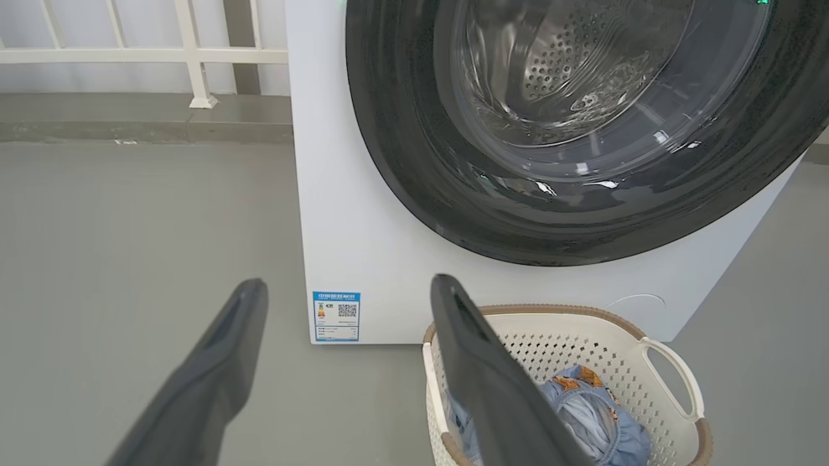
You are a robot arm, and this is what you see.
Q: depth from camera for the small blue label at pixel (338, 306)
Answer in inches.
A: about 21.6 inches
Q: I'm curious how wide the small blue label at pixel (338, 306) is. Answer in inches.
A: about 2.4 inches
Q: Quick one: depth of the handle at pixel (647, 344) (inches)?
A: about 19.0 inches
